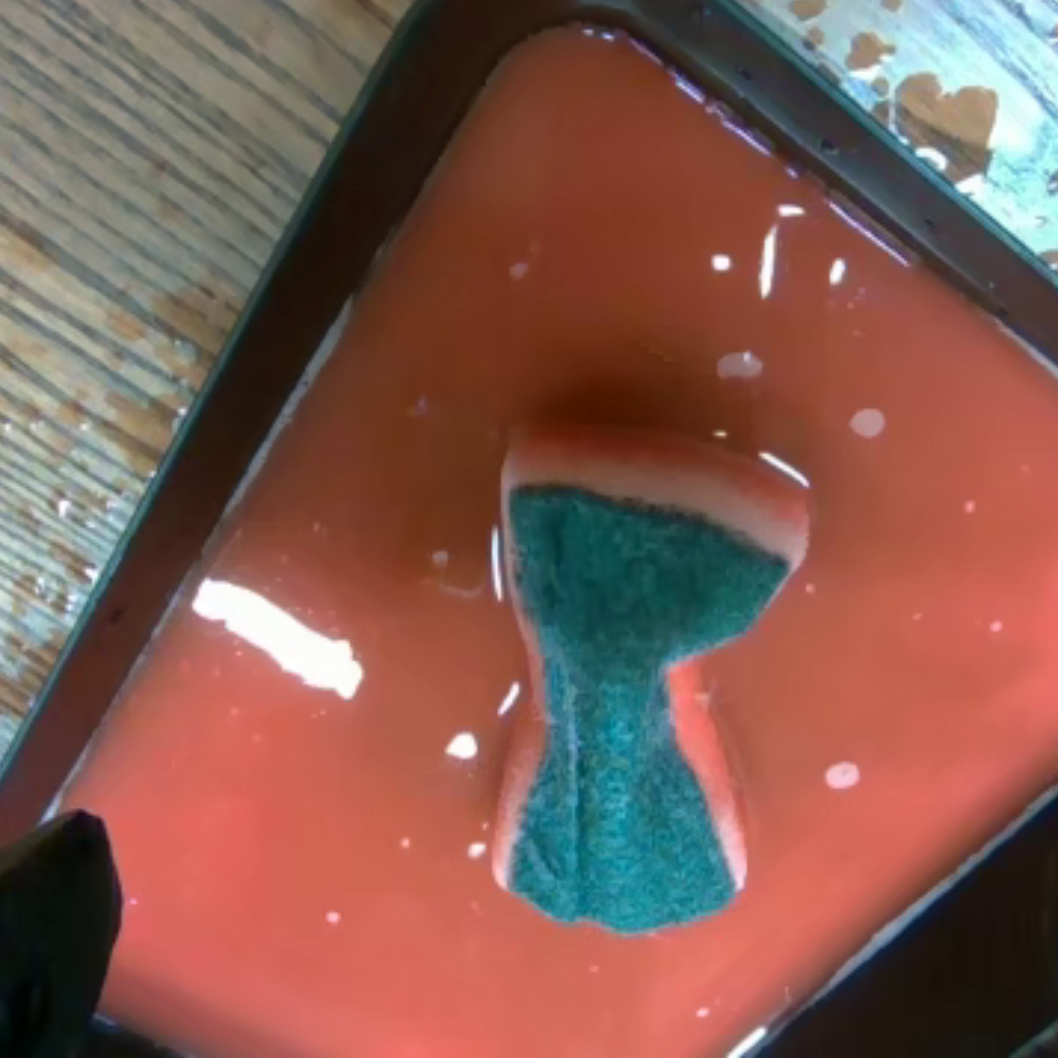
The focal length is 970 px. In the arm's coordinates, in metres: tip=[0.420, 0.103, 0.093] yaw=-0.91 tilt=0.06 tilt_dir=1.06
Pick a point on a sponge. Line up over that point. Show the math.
Sponge: at (656, 526)
Spot straight below the gripper: (588, 574)
Error right in the image ≈ 0.011 m
Error up in the image ≈ 0.009 m
Image right, in the arm's axes = (cos(yaw), sin(yaw)) = (cos(-0.91), sin(-0.91)) = (0.614, -0.790)
Image up, in the arm's axes = (-sin(yaw), cos(yaw)) = (0.790, 0.614)
Move = error right × image right + error up × image up = 0.011 × (0.614, -0.790) + 0.009 × (0.790, 0.614) = (0.014, -0.003) m
New position = tip + move = (0.420, 0.103) + (0.014, -0.003) = (0.434, 0.100) m
Length of the move = √(0.014² + (-0.003)²) = 0.014 m
Lined up before the move (within 0.02 m)? 0.014 < 0.02, so yes
